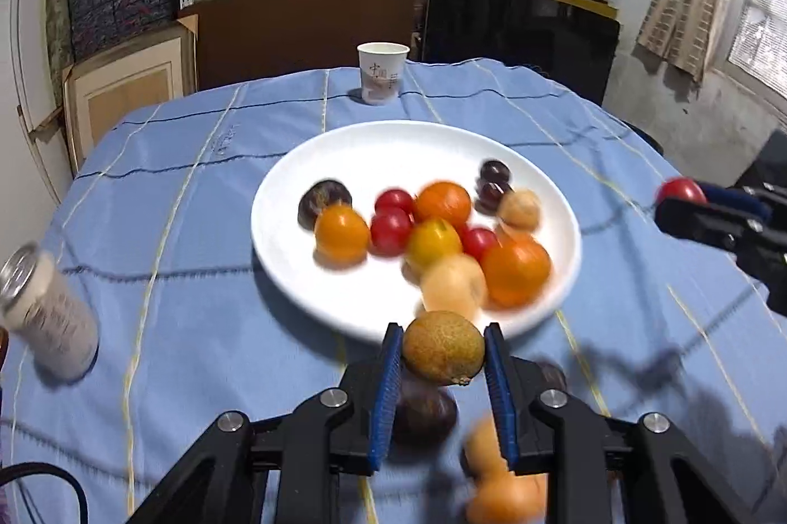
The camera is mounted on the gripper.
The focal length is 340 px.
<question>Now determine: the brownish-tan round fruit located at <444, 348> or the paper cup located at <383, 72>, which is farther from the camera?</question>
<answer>paper cup</answer>
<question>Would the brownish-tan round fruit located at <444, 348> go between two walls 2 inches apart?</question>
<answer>yes</answer>
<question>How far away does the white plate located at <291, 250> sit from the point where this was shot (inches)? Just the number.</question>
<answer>8.9</answer>
